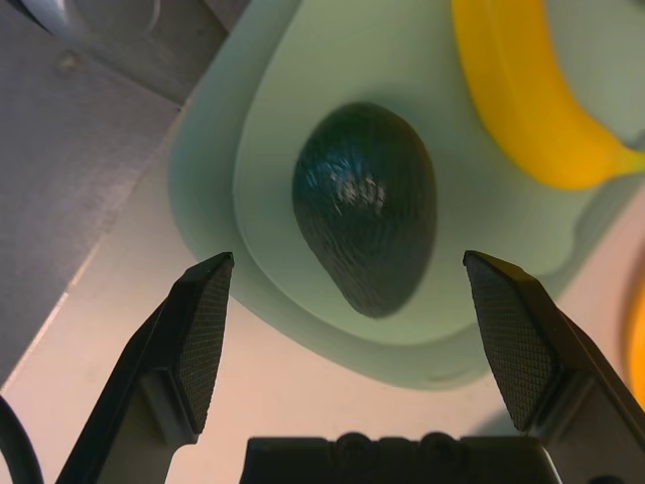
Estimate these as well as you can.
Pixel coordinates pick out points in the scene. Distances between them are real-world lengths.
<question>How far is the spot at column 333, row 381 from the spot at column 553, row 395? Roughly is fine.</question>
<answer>The spot at column 333, row 381 and the spot at column 553, row 395 sit about 13 cm from each other.</answer>
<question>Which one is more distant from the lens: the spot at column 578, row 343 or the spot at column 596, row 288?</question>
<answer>Of the spot at column 578, row 343 and the spot at column 596, row 288, the more remote from the camera is the spot at column 596, row 288.</answer>
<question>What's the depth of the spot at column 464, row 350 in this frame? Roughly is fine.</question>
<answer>The depth at the spot at column 464, row 350 is 20 cm.</answer>
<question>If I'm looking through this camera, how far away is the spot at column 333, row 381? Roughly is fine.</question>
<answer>The depth of the spot at column 333, row 381 is 20 cm.</answer>
